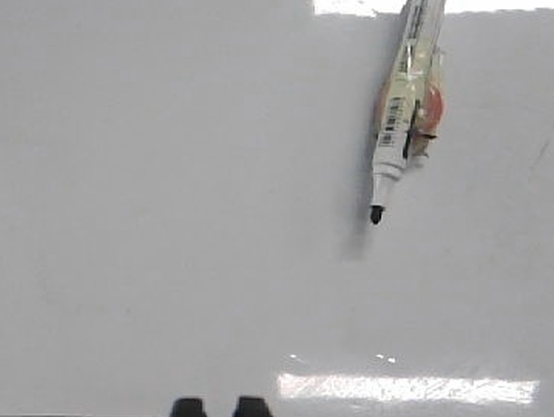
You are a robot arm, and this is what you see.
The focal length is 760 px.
The surface at [189, 376] and the surface at [227, 10]: which of them is farther from the lens? Tell me briefly.
=> the surface at [227, 10]
What's the range from the camera to the surface at [233, 20], in inches? Tell me briefly.
=> It's about 14.9 inches away.
Estimate, in the real 3D scene, the distance from the surface at [227, 10] to the surface at [175, 125]. (Unit: inches) Tell me briefly.
=> 2.6 inches or so.
So is the surface at [175, 125] further from the camera than 8.4 inches, would you say?
=> Yes.
Give me the depth of the surface at [499, 402]. (Unit: inches) Tell me briefly.
=> I'd say 13.0 inches.
Depth estimate for the surface at [147, 322], please. (Unit: inches) Tell me briefly.
=> 12.9 inches or so.
Determine whether the surface at [175, 110] is positioned at a distance of less than 10 inches from the camera.
=> No.
